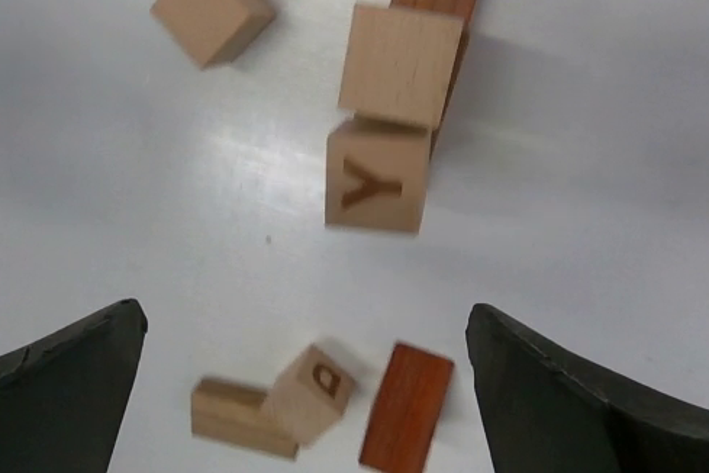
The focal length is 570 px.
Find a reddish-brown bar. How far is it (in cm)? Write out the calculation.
Position in the image: (409, 399)
Edge pixels: (375, 403), (437, 422)
Apparent span = √((437 − 375)² + (422 − 403)²) = 65 px
True span ≈ 3.0 cm
Depth = focal length × true span / apparent span = 570 × 3.0 / 65 = 26.3 cm
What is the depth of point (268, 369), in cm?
30.0
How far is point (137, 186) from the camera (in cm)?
27.8
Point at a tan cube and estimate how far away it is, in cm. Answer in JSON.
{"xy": [213, 7], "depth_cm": 20.9}
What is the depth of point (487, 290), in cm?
25.5
